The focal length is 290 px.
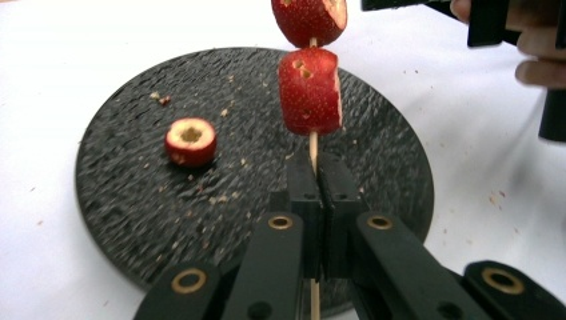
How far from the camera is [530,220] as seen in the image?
7.74 inches

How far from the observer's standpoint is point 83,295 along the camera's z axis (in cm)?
13.1

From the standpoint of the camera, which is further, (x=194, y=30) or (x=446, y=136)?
(x=194, y=30)

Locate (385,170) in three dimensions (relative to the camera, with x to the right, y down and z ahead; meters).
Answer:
(0.067, 0.007, 0.187)

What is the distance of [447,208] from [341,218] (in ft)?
0.513

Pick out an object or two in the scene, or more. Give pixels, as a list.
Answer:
- thin wooden skewer (311, 143)

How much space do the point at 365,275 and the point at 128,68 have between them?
249 millimetres

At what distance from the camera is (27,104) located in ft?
0.654

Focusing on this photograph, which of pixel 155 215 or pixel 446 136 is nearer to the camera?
pixel 155 215

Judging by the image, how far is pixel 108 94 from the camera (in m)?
0.217

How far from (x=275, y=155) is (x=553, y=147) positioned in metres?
0.253

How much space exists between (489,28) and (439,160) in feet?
0.316

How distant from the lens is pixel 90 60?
9.40 inches

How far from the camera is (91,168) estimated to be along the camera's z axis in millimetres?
149

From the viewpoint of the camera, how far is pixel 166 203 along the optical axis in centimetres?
15.2

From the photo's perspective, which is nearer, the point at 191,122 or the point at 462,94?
the point at 191,122

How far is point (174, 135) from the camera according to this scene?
0.538 ft

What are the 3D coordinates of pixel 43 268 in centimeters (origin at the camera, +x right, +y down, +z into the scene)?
(-11.3, 5.2, 13.6)
